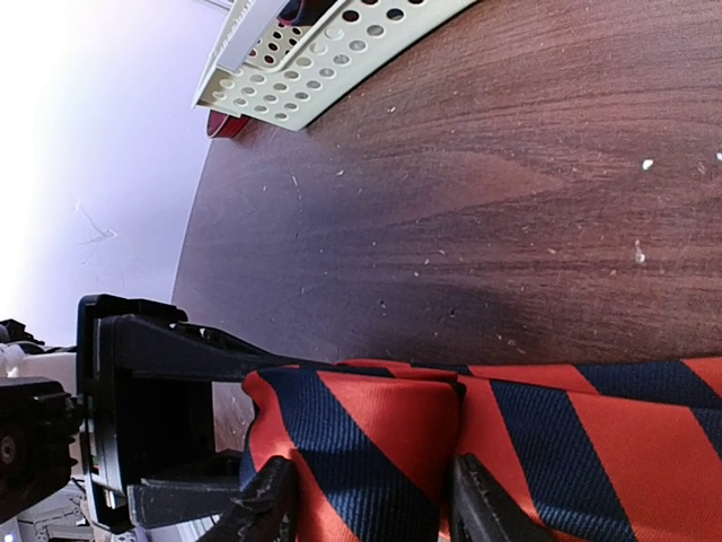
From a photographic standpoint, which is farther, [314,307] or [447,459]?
[314,307]

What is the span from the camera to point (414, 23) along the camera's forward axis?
16.0 centimetres

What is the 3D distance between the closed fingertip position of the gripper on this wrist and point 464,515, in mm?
28

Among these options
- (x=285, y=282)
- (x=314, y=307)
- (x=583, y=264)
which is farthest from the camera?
(x=285, y=282)

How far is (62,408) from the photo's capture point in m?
0.101

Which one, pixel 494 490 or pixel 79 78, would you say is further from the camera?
pixel 79 78

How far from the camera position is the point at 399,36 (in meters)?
0.170

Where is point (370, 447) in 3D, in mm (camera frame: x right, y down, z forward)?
(1, 40, 80)

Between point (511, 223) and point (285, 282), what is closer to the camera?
point (511, 223)

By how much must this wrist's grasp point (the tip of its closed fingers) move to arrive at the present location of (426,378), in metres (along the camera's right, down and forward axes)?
(0.015, -0.025, 0.009)

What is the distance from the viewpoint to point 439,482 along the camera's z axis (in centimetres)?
8.3

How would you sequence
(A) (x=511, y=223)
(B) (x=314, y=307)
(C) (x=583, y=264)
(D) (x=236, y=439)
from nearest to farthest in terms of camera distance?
(C) (x=583, y=264) → (A) (x=511, y=223) → (B) (x=314, y=307) → (D) (x=236, y=439)

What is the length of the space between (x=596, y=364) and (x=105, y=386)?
159 mm

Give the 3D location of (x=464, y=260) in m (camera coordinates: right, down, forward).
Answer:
(0.034, -0.003, 0.129)

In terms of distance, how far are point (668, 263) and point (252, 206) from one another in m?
0.311

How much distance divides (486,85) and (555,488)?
139 mm

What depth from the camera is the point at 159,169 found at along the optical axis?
23.46 inches

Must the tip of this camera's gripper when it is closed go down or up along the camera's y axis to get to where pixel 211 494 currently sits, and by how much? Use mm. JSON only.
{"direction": "down", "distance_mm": 23}

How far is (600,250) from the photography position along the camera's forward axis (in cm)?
9.0

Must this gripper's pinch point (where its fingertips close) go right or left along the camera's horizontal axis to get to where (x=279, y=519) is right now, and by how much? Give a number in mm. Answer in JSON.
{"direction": "left", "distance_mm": 22}

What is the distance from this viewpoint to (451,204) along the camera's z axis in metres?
0.139

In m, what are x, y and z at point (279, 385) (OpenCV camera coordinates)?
(-0.023, 0.031, 0.097)

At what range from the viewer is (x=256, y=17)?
0.145 m

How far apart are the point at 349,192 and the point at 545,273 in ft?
0.397

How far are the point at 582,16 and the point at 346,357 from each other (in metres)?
0.171

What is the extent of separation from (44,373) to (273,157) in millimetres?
241

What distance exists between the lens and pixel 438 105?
6.14 inches
